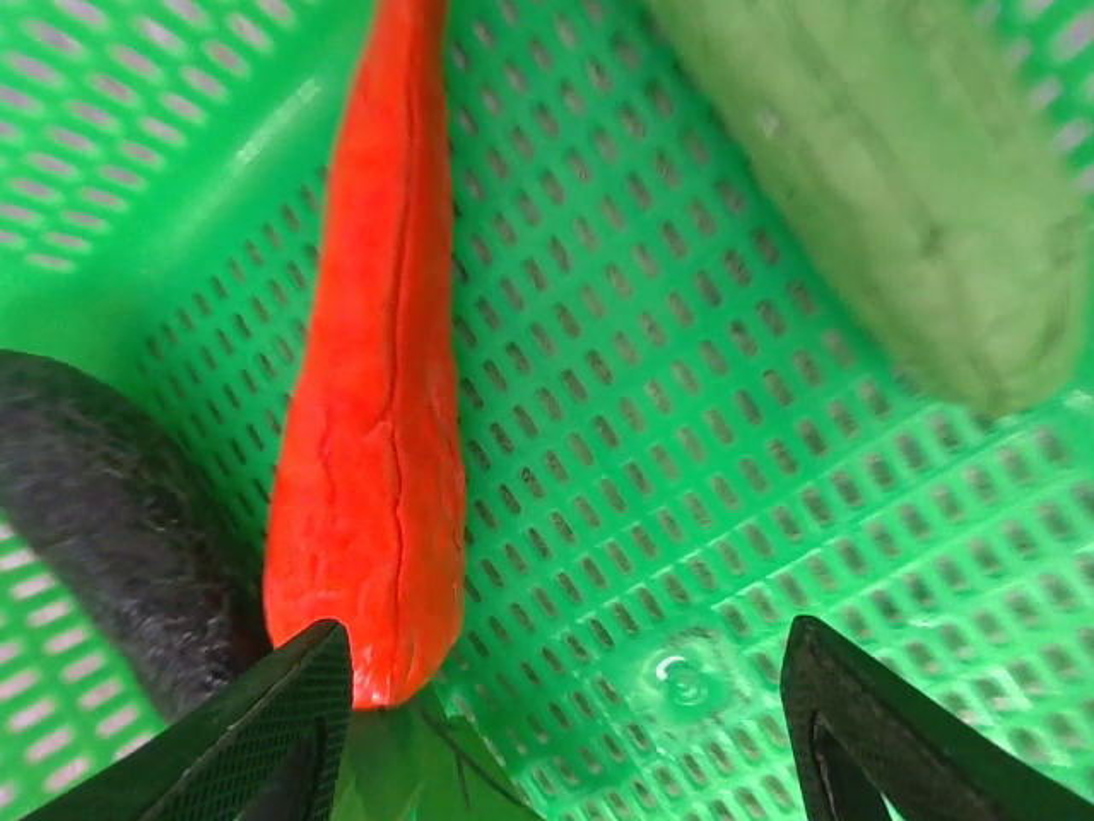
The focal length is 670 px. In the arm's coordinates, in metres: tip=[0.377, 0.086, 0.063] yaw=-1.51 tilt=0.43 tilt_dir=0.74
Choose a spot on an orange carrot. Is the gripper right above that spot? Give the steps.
Orange carrot: pixel (385, 377)
Where the gripper would land: (629, 550)
Offset right in the image ≈ -0.040 m
Offset up in the image ≈ 0.038 m
Image right, in the arm's axes = (cos(yaw), sin(yaw)) = (cos(-1.51), sin(-1.51)) = (0.061, -0.998)
Image up, in the arm's axes = (-sin(yaw), cos(yaw)) = (0.998, 0.061)
Move = offset right × image right + offset up × image up = -0.040 × (0.061, -0.998) + 0.038 × (0.998, 0.061) = (0.035, 0.042) m
Target = tip + move = (0.377, 0.086) + (0.035, 0.042) = (0.412, 0.128) m
Distance to move = √(0.035² + 0.042²) = 0.055 m
Lined up (within 0.02 m)? 0.055 ≥ 0.02, so no
